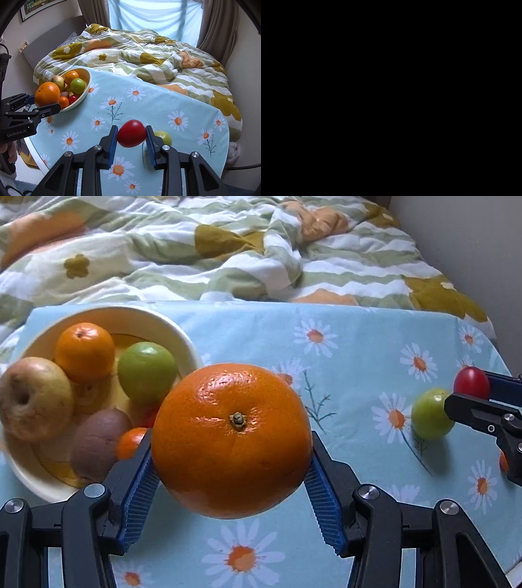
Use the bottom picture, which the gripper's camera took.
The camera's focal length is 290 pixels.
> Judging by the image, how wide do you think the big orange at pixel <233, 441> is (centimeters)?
5.3 cm.
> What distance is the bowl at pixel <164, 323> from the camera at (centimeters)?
26.9 cm.
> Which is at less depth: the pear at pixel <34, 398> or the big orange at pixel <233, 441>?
The big orange.
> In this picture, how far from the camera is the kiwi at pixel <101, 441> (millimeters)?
193 mm.
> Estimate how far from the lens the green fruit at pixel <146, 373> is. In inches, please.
8.7 in.
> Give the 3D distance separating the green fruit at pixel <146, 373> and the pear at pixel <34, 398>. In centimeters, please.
9.5 cm.
